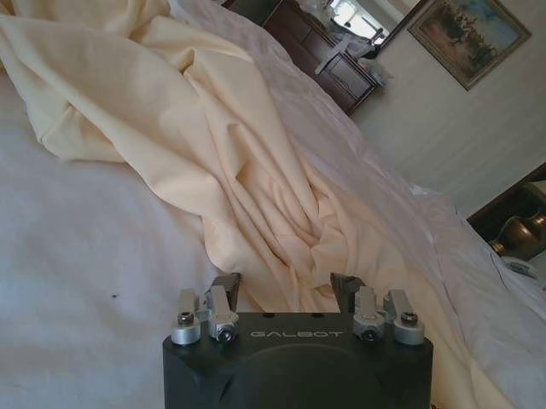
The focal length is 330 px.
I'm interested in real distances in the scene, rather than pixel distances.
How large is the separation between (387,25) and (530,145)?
1724mm

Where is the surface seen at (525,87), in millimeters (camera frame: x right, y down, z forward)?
(2288, -1074, 2954)

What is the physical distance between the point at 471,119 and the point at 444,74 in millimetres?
497

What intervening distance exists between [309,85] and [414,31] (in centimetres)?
234.7

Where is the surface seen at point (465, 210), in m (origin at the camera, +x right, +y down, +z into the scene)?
(1.979, 0.027, 3.355)

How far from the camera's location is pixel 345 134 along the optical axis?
112.9 cm

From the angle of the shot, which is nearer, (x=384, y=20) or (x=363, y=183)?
(x=363, y=183)

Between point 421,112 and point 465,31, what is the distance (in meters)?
0.76

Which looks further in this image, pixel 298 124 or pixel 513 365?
pixel 298 124

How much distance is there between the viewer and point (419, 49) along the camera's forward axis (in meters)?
3.12

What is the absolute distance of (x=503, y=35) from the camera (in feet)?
9.52

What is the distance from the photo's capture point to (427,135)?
129.85 inches

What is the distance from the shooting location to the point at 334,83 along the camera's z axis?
117.21 inches

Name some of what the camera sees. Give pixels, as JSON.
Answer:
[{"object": "clothes", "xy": [214, 145]}]

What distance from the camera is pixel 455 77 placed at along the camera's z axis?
3.09 meters

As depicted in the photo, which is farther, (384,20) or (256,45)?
(384,20)

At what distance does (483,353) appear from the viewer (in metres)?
0.39

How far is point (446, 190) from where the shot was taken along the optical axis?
3362mm
